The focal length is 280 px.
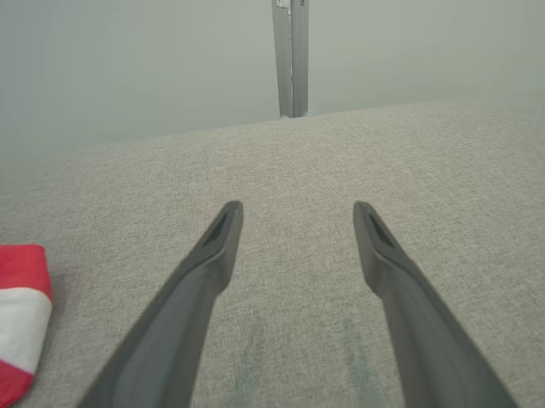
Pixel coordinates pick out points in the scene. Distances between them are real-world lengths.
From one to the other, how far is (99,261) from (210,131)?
0.699 feet

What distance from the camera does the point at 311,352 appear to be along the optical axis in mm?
138

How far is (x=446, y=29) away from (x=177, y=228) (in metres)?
0.754

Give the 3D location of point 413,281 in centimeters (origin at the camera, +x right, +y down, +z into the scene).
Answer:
(3.6, 2.0, 7.0)

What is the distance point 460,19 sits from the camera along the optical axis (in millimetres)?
590

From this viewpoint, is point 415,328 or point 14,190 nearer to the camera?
point 415,328

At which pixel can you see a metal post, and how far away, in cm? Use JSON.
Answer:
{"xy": [285, 56], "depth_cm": 59.0}

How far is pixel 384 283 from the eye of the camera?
0.078m

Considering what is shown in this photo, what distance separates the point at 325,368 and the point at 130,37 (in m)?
0.619

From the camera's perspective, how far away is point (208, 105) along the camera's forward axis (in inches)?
24.47

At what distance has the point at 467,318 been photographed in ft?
0.464

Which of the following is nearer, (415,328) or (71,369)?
(415,328)

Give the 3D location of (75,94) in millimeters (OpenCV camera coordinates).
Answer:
(-394, -219, 561)

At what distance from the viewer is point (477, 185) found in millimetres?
216

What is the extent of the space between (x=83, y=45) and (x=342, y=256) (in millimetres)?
611

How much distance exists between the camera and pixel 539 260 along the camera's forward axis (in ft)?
0.527

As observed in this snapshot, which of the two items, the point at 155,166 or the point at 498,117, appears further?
the point at 498,117

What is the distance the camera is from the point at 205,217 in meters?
0.215
